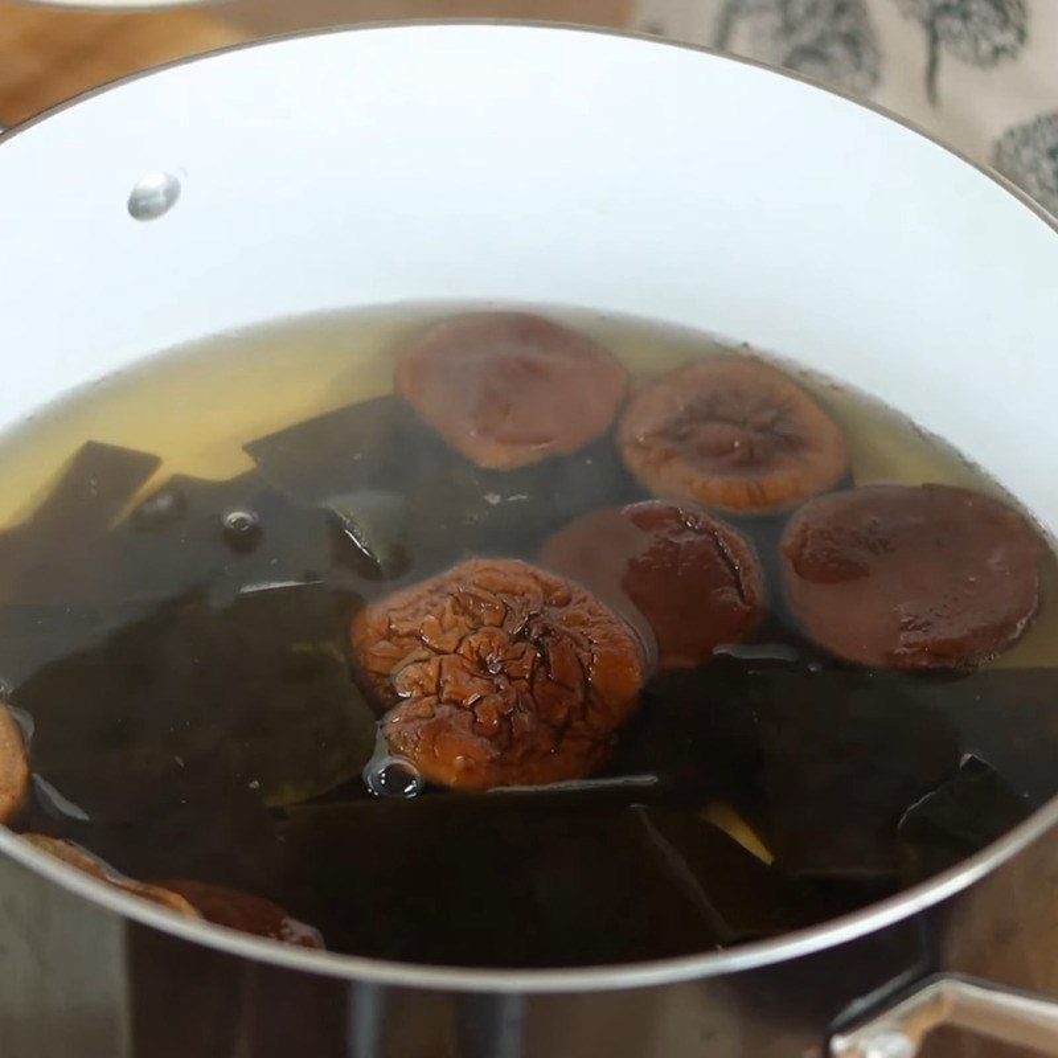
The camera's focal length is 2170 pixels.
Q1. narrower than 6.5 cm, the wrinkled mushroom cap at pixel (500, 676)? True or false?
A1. true

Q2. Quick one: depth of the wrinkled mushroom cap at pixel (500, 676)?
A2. The depth is 37.8 cm.

